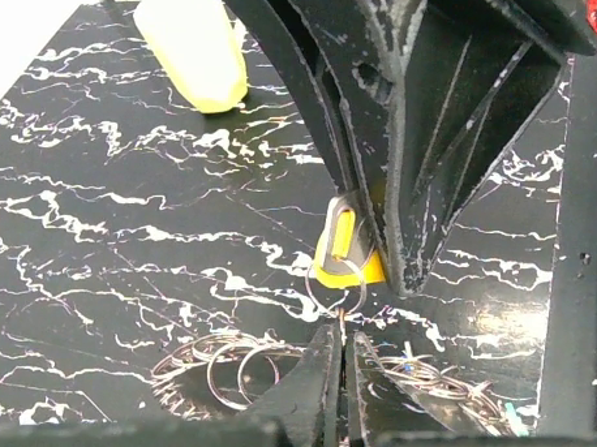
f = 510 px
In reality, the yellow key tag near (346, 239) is 1.6 cm wide.
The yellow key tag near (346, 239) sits 13.6 cm from the camera.
